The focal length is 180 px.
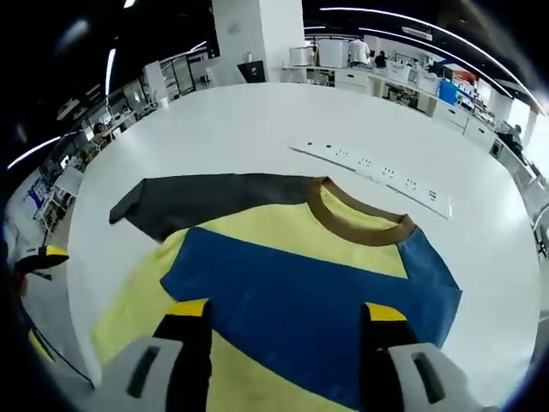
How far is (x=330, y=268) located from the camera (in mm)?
163

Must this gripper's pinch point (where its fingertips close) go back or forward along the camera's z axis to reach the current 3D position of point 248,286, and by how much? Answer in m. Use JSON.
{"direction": "forward", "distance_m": 0.029}

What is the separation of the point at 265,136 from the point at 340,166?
0.175 metres

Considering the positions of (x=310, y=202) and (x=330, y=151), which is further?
(x=330, y=151)

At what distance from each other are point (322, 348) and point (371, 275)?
80 mm

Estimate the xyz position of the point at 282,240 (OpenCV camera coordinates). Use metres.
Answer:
(-0.001, 0.022, 0.187)

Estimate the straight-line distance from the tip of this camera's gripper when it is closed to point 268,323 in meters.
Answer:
0.041

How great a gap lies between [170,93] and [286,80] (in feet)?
14.469

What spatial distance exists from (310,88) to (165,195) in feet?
2.373

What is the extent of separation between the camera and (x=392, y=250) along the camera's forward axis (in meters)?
0.167

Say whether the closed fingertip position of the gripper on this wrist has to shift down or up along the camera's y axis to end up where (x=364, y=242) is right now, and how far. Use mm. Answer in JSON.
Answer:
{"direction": "up", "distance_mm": 31}

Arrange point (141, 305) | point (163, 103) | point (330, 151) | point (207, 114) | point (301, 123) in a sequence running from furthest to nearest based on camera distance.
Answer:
1. point (163, 103)
2. point (207, 114)
3. point (301, 123)
4. point (330, 151)
5. point (141, 305)

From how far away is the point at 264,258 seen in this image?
17.5cm

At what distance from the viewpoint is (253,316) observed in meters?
0.139

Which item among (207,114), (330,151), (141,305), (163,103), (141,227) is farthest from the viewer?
(163,103)

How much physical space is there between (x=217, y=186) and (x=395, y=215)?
0.251 metres

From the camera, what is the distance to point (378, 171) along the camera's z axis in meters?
0.252

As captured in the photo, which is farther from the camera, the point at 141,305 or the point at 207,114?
the point at 207,114

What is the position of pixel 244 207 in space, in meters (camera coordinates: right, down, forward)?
(-0.048, -0.015, 0.222)

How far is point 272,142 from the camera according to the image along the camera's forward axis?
32.7cm

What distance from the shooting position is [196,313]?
0.265 ft

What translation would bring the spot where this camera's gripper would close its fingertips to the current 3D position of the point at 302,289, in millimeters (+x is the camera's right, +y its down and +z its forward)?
(6, 8, 25)

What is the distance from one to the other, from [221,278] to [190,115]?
0.713 meters

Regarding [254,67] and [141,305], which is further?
[254,67]

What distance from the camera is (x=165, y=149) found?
1.267 ft

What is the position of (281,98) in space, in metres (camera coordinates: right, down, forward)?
(-0.006, -0.435, 0.543)

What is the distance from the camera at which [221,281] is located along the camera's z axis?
16.1cm
